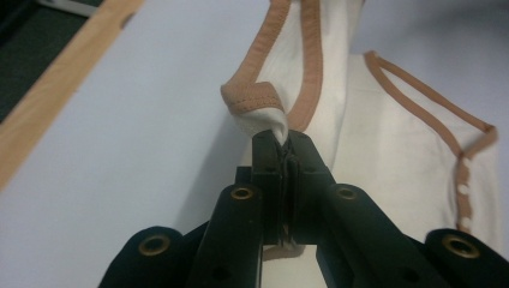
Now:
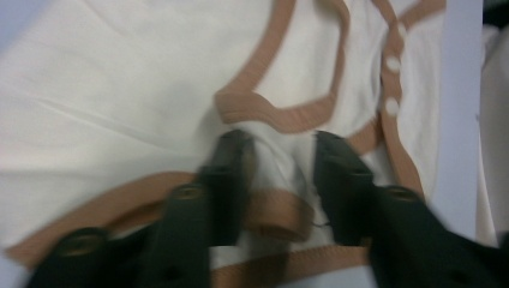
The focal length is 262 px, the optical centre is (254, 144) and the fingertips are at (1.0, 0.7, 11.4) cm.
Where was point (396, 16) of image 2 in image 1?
[462, 150]
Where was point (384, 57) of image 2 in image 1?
[456, 184]
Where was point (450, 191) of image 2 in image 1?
out of view
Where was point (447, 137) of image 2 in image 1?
out of view
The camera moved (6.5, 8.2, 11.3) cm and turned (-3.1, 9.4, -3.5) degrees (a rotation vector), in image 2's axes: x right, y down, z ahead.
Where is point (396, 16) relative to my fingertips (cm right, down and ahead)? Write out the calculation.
Same point in image 1: (462, 150)
Lens distortion: small
Corrected for the turn = (462, 150) rotated by (3.1, -9.4, 3.5) degrees = (399, 146)
Shift in y = 146 - 16 = 130 px
Pixels from centre = 146 - 144 = 2 px
Depth = (focal length * move down - pixels from centre * move ahead) / shift = (262 * 8.2 - 2 * 11.3) / 130 = (2148.4 - 22.6) / 130 = 2125.8 / 130 = 16.4 cm
Right of the camera = (x - centre x) * depth / focal length = (396 - 254) * 16.4 / 262 = 8.9 cm
Down from the camera = (y - centre y) * depth / focal length = (16 - 144) * 16.4 / 262 = -8.0 cm
From the fingertips = (right, down, depth) - fingertips = (8.9, -8.0, 16.4) - (1.0, 0.7, 11.4) = (7.9, -8.7, 5.0) cm
Between the fingers? no
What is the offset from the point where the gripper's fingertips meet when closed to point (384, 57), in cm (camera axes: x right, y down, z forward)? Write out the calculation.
Same point in image 1: (456, 184)
Lens distortion: small
Corrected for the turn = (456, 184) rotated by (3.1, -9.4, 3.5) degrees = (392, 176)
Shift in y = 176 - 57 = 119 px
Pixels from centre = 176 - 144 = 32 px
Depth = (focal length * move down - pixels from centre * move ahead) / shift = (262 * 8.2 - 32 * 11.3) / 119 = (2148.4 - 361.6) / 119 = 1786.8 / 119 = 15.0 cm
Right of the camera = (x - centre x) * depth / focal length = (384 - 254) * 15.0 / 262 = 7.4 cm
Down from the camera = (y - centre y) * depth / focal length = (57 - 144) * 15.0 / 262 = -5.0 cm
From the fingertips = (right, down, depth) - fingertips = (7.4, -5.0, 15.0) - (1.0, 0.7, 11.4) = (6.4, -5.7, 3.6) cm
Between the fingers? no
